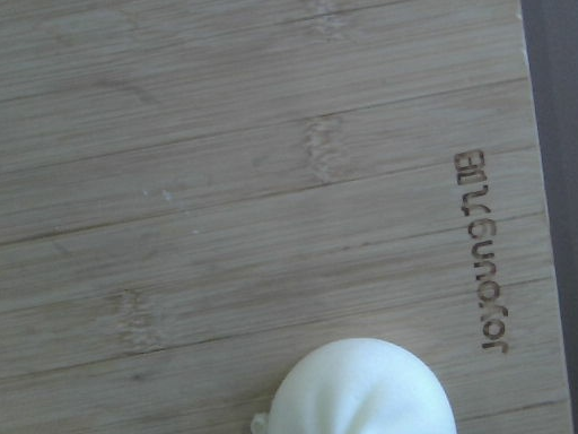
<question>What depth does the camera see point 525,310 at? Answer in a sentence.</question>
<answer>The z-distance from the camera to point 525,310 is 18.3 centimetres.</answer>
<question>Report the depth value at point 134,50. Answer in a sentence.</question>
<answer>Point 134,50 has a depth from the camera of 17.0 centimetres.</answer>
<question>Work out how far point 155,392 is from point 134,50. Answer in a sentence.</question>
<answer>Going straight from point 155,392 to point 134,50 covers 11.6 centimetres.</answer>
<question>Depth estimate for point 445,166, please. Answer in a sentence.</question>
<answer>The image puts point 445,166 at a depth of 17.6 centimetres.</answer>
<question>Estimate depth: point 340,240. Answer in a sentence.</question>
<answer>Seen from the camera, point 340,240 lies at a depth of 17.9 centimetres.</answer>
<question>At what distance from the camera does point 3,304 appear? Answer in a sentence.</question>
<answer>Point 3,304 sits 18.0 centimetres from the camera.</answer>
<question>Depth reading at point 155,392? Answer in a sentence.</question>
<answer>Looking through the camera, point 155,392 is about 18.5 centimetres away.</answer>
